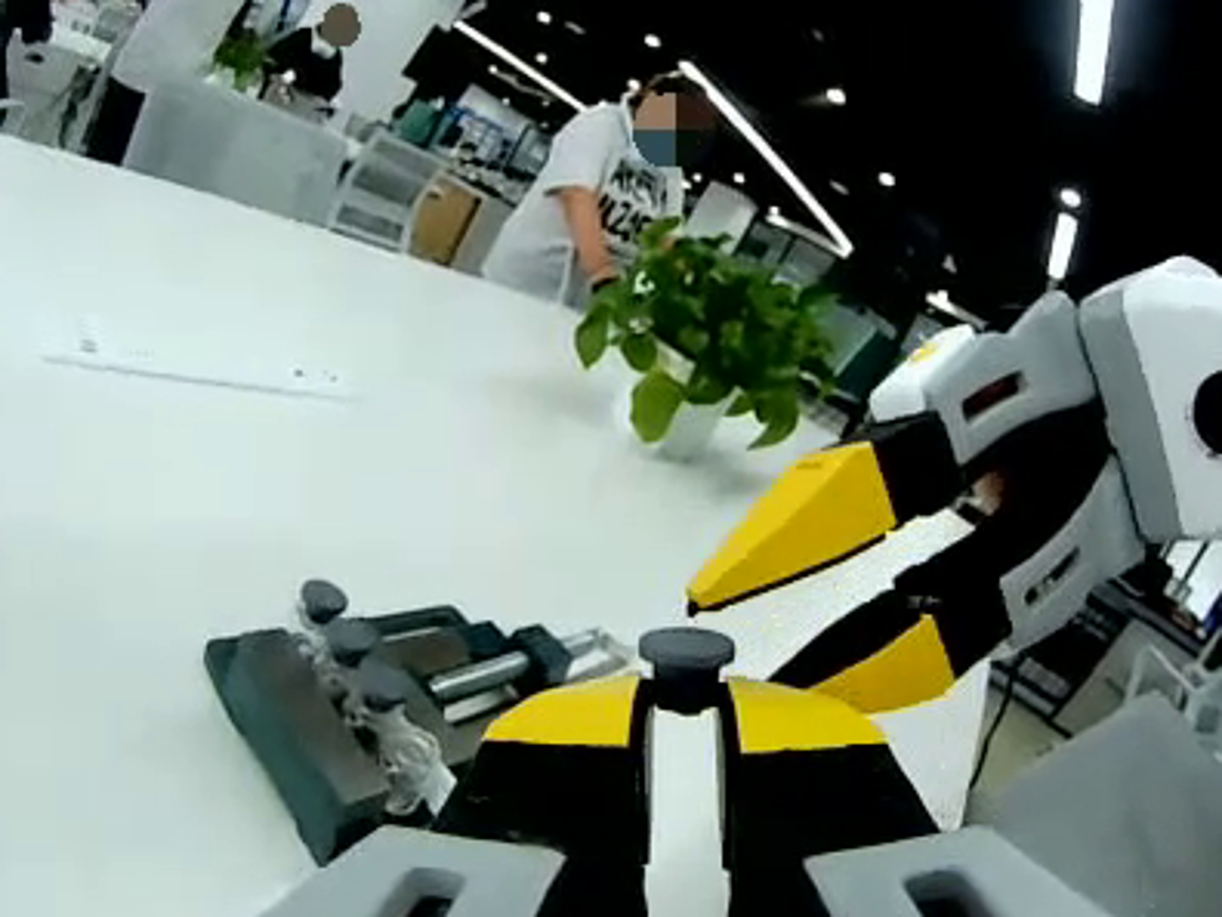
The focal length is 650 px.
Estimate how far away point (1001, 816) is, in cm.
33.8
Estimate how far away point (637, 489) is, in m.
0.679
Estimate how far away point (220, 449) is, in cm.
33.7
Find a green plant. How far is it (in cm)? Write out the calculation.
Location: (748, 331)
Endpoints: (595, 294), (798, 399)
Size in the image = sqrt((798 - 595)^2 + (399 - 294)^2) = 229 px
True size: about 28.8 cm
Distance = focal length * true size / size in the image = 650 * 28.8 / 229 = 81.7 cm
